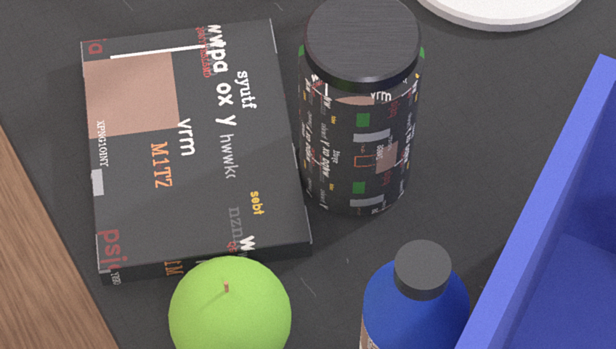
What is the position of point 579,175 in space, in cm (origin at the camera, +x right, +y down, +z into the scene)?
(16.1, 0.1, 73.0)

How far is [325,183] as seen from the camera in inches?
31.59

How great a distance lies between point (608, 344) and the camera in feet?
2.546

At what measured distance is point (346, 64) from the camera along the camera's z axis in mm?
710

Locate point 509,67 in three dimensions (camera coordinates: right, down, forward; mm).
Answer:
(147, -78, 899)

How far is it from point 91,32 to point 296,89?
0.162m

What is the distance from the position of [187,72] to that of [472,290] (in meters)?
0.252

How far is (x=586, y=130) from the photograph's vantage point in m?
0.662

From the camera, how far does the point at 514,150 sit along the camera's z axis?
0.860 metres

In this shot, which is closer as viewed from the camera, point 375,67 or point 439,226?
point 375,67

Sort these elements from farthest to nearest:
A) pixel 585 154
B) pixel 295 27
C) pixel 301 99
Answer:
1. pixel 295 27
2. pixel 301 99
3. pixel 585 154

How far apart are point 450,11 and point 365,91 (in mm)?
225

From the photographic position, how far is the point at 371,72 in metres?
0.707

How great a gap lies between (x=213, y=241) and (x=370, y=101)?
0.493 ft

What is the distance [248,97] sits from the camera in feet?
2.814

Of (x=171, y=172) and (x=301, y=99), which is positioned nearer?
(x=301, y=99)

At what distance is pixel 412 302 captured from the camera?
653 mm
